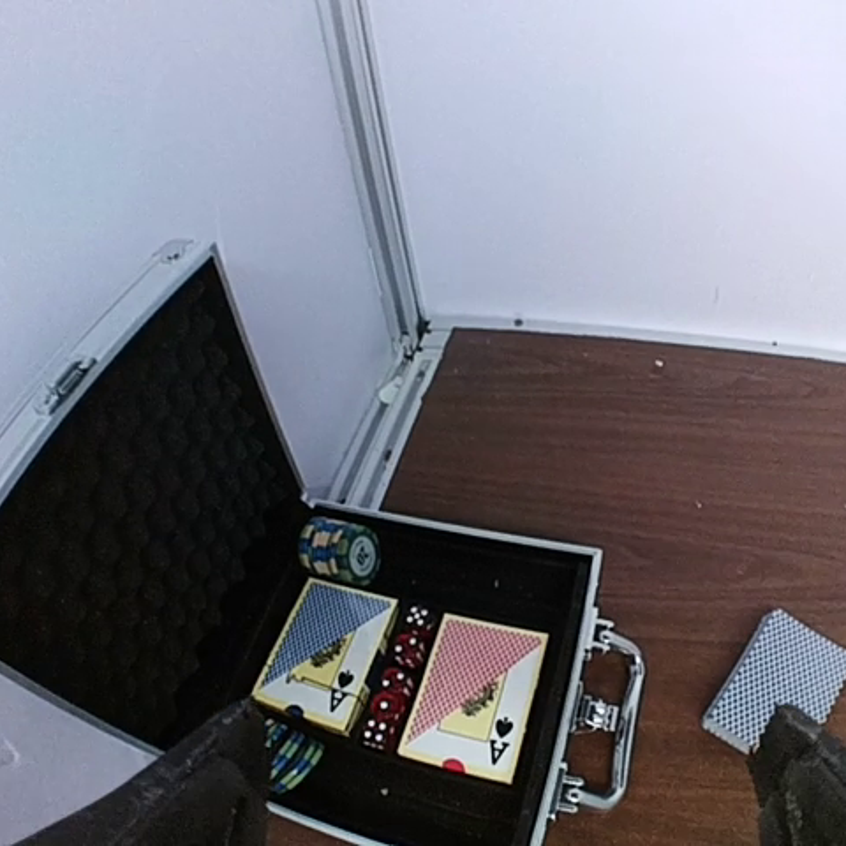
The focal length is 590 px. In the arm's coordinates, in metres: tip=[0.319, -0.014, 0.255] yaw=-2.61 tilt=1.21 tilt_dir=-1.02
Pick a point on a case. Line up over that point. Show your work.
Case: at (587, 601)
Going straight down, the gripper lands: below the image
Offset right in the image ≈ 0.034 m
Offset up in the image ≈ 0.144 m
Image right, in the arm's axes = (cos(yaw), sin(yaw)) = (cos(-2.61), sin(-2.61)) = (-0.862, -0.507)
Image up, in the arm's axes = (-sin(yaw), cos(yaw)) = (0.507, -0.862)
Move = offset right * image right + offset up * image up = 0.034 * (-0.862, -0.507) + 0.144 * (0.507, -0.862) = (0.044, -0.141) m
New position = tip + move = (0.319, -0.014) + (0.044, -0.141) = (0.363, -0.155) m
Length of the move = sqrt(0.044^2 + (-0.141)^2) = 0.148 m
Lined up already (within 0.02 m)? 0.148 >= 0.02, so no
